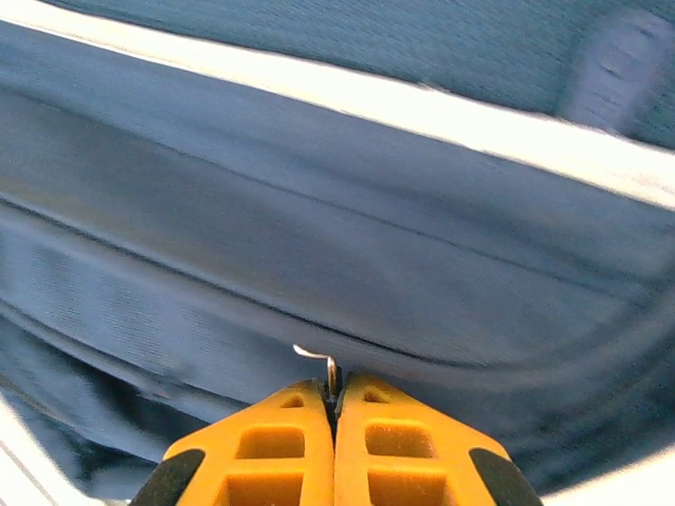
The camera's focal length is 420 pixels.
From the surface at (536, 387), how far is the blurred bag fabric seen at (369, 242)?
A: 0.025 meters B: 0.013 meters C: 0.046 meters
C
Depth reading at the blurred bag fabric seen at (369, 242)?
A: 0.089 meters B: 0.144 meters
A
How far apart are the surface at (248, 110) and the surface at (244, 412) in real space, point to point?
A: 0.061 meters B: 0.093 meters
A
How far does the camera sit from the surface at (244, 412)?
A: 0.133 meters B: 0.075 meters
B
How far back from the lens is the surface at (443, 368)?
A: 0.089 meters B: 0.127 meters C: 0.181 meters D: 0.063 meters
A
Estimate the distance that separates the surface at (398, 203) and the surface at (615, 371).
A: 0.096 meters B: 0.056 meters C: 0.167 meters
B
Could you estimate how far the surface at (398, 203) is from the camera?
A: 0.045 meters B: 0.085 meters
B
